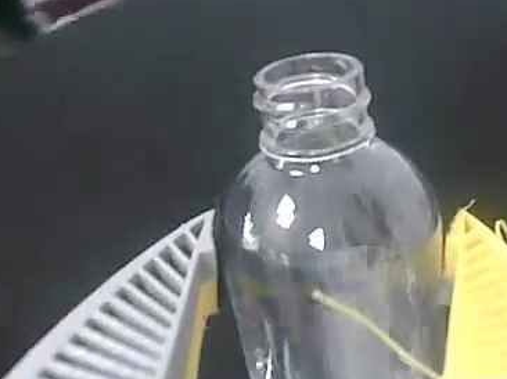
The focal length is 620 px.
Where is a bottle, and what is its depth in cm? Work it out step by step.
Pixel: (330, 212)
Opposite edges: (223, 271), (440, 264)
Size in pixels = √((440 - 223)² + (271 - 264)²) = 217 px
Actual size ≈ 4.3 cm
Depth = focal length · actual size / size in pixels = 620 · 4.3 / 217 = 12.3 cm
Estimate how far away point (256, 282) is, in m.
0.118
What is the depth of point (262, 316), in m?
0.120
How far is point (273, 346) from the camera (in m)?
0.122
